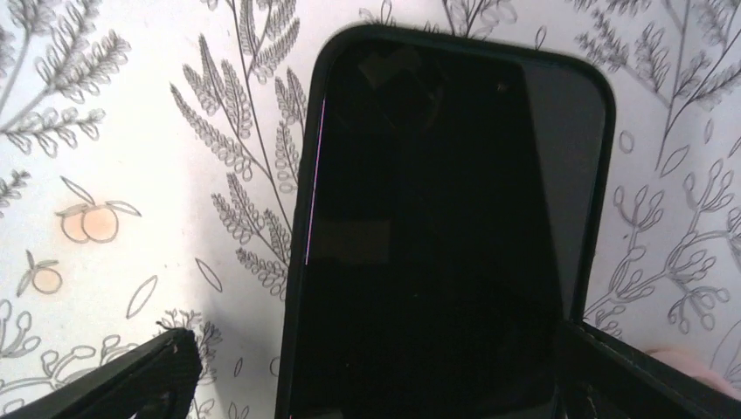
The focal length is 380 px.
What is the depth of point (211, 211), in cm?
9.8
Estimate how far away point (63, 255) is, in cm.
9.5
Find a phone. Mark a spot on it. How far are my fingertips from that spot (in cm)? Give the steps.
Where the fingertips would meet: at (379, 346), depth ≈ 9.5 cm
Phone: at (459, 126), depth ≈ 9.8 cm
Ahead = object depth - fingertip depth = 9.8 - 9.5 = 0.3 cm
Right of the fingertips ≈ 2.1 cm
Down from the fingertips ≈ -5.7 cm
Total distance = √(ahead² + right² + down²) = √(0.3² + 2.1² + (-5.7)²) = 6.1 cm
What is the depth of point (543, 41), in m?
0.10
